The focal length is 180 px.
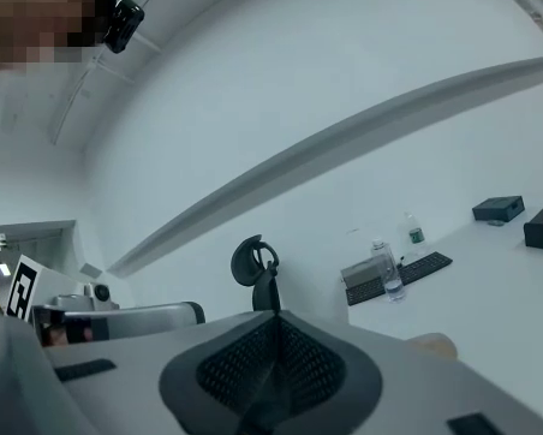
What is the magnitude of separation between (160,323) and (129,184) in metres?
1.60

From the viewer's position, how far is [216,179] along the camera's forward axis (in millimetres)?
943

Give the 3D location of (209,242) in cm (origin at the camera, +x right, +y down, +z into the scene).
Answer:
(-40.9, 16.1, 116.2)

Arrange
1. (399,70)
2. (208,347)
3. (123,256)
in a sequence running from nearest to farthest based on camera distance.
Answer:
1. (208,347)
2. (399,70)
3. (123,256)

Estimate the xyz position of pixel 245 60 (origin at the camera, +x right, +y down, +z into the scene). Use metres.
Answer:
(-0.161, -0.913, 0.869)

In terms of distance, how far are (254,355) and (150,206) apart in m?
1.36

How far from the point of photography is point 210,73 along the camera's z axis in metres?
0.95

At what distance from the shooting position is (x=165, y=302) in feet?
4.49

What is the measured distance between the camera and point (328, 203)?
2.955ft

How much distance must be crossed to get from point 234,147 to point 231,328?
0.94 metres

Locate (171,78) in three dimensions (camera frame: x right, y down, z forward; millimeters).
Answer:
(-755, -1030, 1076)

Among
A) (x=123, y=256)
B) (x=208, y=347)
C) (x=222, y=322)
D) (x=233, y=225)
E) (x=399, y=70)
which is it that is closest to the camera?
(x=208, y=347)

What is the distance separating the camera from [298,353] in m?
0.08

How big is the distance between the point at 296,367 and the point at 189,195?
1.08m

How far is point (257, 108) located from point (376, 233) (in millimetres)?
877

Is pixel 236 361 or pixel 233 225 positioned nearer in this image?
pixel 236 361

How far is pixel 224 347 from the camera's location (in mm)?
66

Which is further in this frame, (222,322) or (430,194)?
(430,194)

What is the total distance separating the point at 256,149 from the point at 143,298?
174.7 cm

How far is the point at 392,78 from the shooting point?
622 millimetres

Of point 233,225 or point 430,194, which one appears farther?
point 233,225

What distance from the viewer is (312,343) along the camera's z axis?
0.235 feet

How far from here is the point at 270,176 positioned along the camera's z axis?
39.02 inches
